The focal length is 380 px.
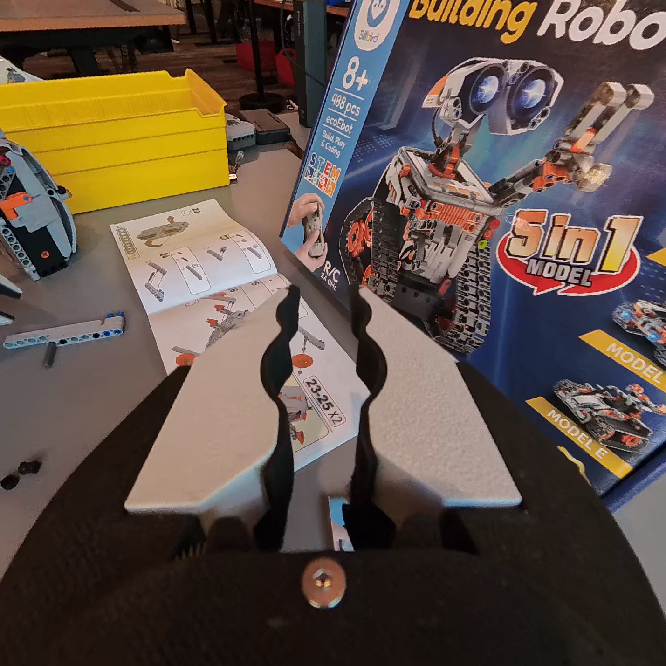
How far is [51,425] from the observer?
9.87 inches

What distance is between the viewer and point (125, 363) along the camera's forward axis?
0.29m

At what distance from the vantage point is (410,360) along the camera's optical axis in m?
0.10

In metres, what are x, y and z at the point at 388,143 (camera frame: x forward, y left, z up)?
(0.256, -0.039, 0.133)

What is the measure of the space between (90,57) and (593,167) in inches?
70.40

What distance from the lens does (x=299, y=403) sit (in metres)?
0.26

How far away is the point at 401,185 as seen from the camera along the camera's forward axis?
0.25 metres

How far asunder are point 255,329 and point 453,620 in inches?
3.12

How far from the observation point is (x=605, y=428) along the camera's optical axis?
0.570ft

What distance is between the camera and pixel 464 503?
0.07 meters

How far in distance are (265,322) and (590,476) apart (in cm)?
17.2

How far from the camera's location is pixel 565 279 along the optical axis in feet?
0.59

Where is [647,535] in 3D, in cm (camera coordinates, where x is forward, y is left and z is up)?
(21.1, -17.1, -11.0)

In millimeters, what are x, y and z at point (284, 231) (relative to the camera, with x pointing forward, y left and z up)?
(364, 47, 101)

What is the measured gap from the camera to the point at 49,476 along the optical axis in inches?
8.93

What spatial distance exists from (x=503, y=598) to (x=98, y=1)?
235.1 centimetres

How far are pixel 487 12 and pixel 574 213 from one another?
0.407ft
